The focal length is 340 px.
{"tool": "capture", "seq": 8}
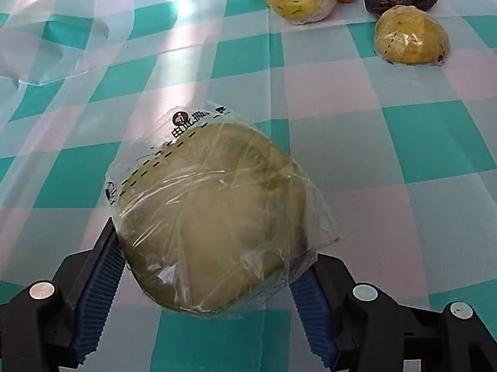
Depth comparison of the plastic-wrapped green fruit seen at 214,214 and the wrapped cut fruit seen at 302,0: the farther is the wrapped cut fruit.
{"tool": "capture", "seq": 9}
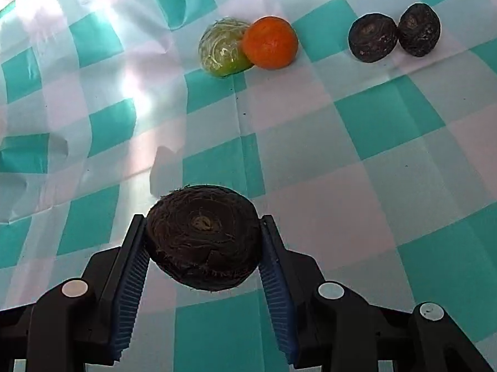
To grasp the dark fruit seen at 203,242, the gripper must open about 1.5 inches.
